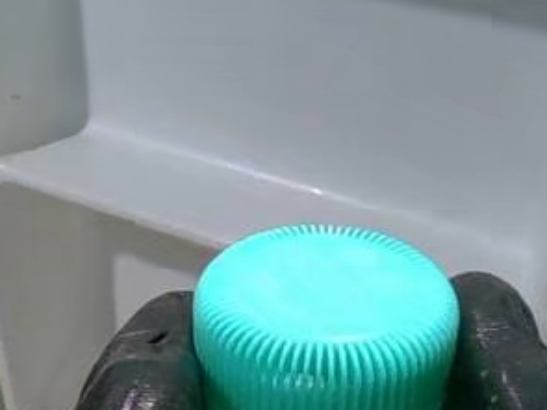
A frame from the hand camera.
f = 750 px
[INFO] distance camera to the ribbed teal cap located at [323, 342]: 3 inches
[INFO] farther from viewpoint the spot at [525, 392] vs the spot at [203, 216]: the spot at [203, 216]
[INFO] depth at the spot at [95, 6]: 17 inches
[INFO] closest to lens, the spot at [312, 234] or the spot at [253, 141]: the spot at [312, 234]
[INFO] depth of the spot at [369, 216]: 16 inches
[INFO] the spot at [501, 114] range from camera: 15 inches
